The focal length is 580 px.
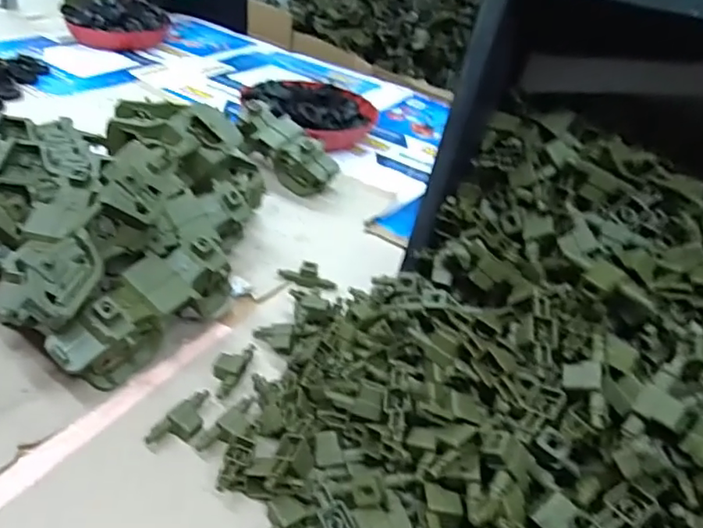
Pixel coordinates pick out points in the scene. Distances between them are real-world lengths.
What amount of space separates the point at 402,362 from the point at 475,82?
24.0cm

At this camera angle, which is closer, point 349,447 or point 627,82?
point 349,447

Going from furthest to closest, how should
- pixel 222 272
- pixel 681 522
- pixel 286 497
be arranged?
pixel 222 272 > pixel 286 497 > pixel 681 522

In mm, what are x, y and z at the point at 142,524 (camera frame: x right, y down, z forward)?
(-155, 192, 413)

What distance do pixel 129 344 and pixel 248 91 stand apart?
25.10 inches

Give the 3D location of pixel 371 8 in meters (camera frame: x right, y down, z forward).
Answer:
(0.070, -1.006, 2.275)

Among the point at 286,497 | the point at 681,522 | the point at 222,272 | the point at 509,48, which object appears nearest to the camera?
the point at 681,522

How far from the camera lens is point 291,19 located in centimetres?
231.6

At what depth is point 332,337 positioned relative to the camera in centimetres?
52.5

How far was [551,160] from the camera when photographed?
20.91 inches

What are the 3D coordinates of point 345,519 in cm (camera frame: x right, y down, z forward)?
(-0.6, 18.2, 42.1)

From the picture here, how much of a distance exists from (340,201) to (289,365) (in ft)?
1.226

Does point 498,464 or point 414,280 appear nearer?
point 498,464

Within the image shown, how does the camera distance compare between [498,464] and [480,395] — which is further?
[480,395]

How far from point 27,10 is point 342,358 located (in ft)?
4.850

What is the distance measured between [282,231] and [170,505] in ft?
1.294

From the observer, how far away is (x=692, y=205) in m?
0.494

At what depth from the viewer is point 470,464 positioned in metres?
0.416

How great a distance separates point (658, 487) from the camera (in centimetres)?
39.0

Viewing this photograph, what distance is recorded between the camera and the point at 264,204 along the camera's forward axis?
79.4cm

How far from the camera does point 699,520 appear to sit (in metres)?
0.373

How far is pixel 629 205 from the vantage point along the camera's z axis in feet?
1.720

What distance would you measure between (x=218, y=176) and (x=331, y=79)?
687mm
